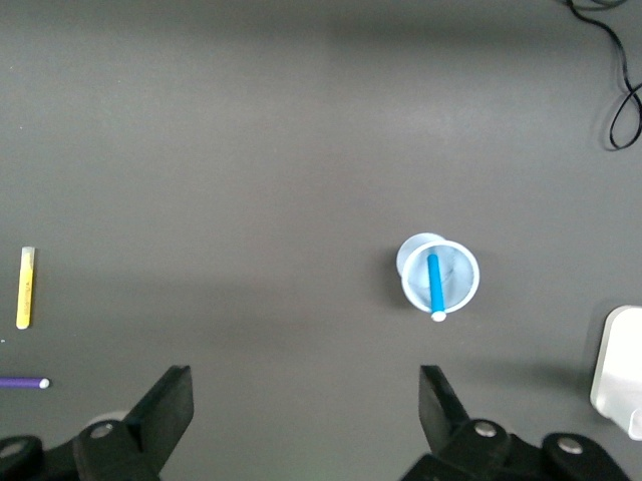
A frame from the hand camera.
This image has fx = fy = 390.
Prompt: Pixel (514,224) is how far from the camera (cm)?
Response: 53.8 cm

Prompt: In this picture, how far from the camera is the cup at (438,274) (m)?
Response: 0.488 m

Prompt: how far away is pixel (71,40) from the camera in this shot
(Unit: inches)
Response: 21.1 in

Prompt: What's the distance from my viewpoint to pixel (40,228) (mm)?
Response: 583 mm

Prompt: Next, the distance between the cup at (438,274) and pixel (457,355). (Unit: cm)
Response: 16.3 cm

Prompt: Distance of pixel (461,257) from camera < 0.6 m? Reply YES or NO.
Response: YES

